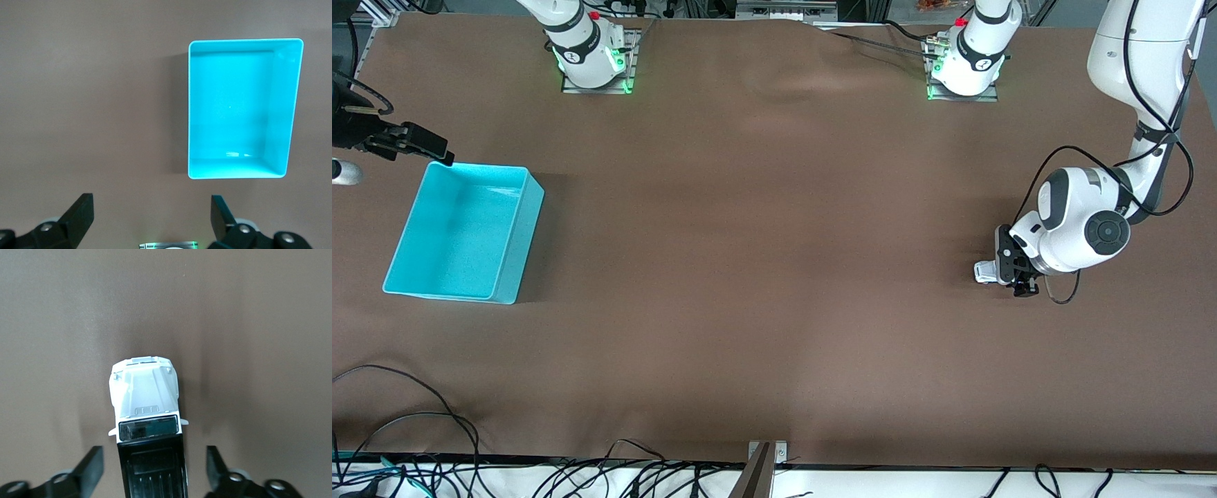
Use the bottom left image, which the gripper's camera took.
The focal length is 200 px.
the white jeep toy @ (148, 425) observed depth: 135 millimetres.
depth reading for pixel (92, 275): 159 millimetres.
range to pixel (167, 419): 137 millimetres.
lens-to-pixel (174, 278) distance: 167 millimetres.
